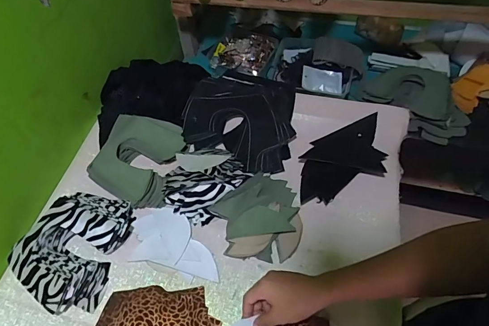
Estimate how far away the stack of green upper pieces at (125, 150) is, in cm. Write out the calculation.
Opposite edges: (166, 121), (135, 208)
True size ≈ 17.2 cm
Apparent size = √((166 - 135)² + (208 - 121)²) = 92 px
Focal length ≈ 350 px
Depth = focal length × true size / apparent size = 350 × 17.2 / 92 = 65.4 cm
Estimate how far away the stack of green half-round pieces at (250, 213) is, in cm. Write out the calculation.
Opposite edges: (209, 209), (299, 209)
True size ≈ 14.9 cm
Apparent size = 299 - 209 = 90 px
Depth = focal length × true size / apparent size = 350 × 14.9 / 90 = 57.9 cm
